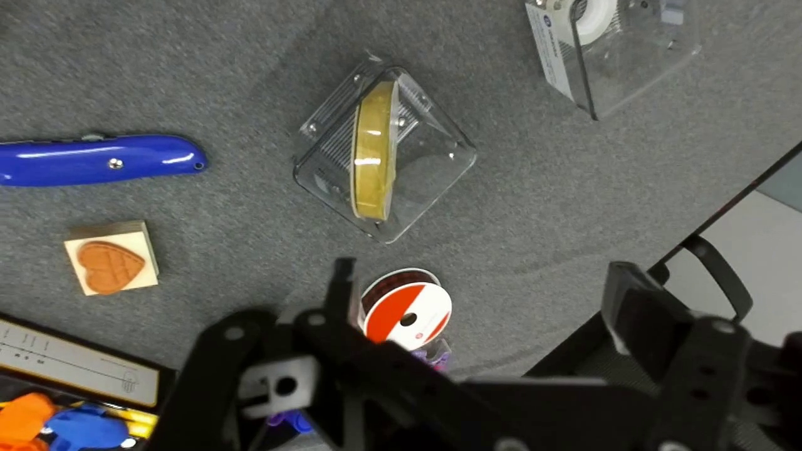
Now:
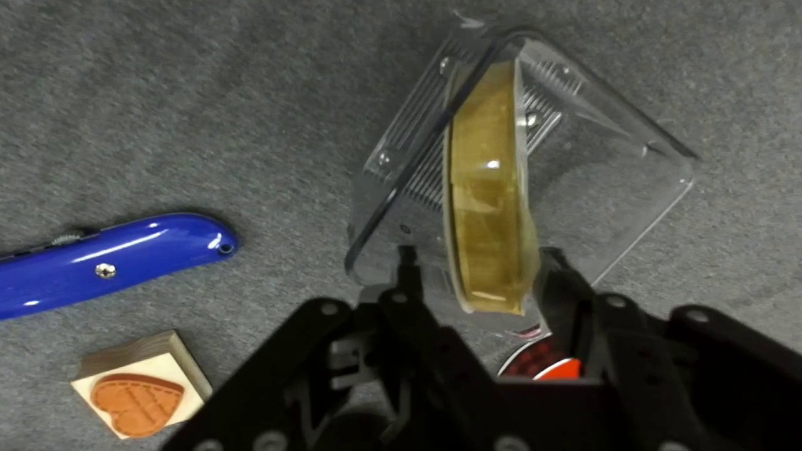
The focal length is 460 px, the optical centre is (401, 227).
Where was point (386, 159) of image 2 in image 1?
[313, 129]
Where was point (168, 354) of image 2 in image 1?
[141, 233]
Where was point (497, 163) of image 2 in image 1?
[380, 133]
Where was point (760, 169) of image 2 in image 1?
[533, 181]
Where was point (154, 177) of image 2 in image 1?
[161, 109]
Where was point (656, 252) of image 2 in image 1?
[471, 225]
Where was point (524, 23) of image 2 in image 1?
[404, 66]
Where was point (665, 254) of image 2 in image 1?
[477, 227]
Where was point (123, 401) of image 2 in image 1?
[101, 262]
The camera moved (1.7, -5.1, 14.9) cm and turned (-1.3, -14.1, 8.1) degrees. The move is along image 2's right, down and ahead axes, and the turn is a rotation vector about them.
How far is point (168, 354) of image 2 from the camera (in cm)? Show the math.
Match in image 1: (141, 233)
Lens distortion: small
Corrected for the turn = (141, 233) rotated by (1.3, 14.1, -8.1) degrees = (277, 248)
Parallax in x = 277 - 168 = 109 px
Pixels from centre = 277 - 401 = -124 px
Depth = (focal length * move right - pixels from centre * move ahead) / parallax = (460 * 1.7 - (-124) * 14.9) / 109 = (782 - (-1847.6)) / 109 = 2629.6 / 109 = 24.1 cm
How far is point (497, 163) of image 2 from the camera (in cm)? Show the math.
Match in image 1: (380, 133)
Lens distortion: small
Corrected for the turn = (380, 133) rotated by (1.3, 14.1, -8.1) degrees = (480, 116)
Parallax in y = 116 - 163 = -47 px
Pixels from centre = 116 - 227 = -111 px
Depth = (focal length * move down - pixels from centre * move ahead) / parallax = (460 * (-5.1) - (-111) * 14.9) / (-47) = (-2346 - (-1653.9)) / (-47) = -692.1 / (-47) = 14.7 cm
